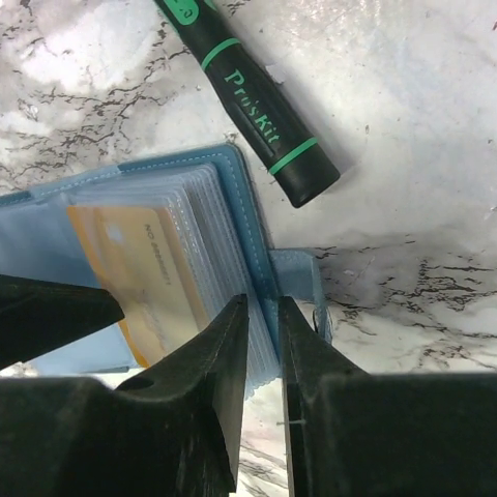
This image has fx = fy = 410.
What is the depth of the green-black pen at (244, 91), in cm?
11.5
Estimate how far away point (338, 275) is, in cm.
14.5
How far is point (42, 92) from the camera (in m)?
0.17
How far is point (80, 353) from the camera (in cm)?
21.8
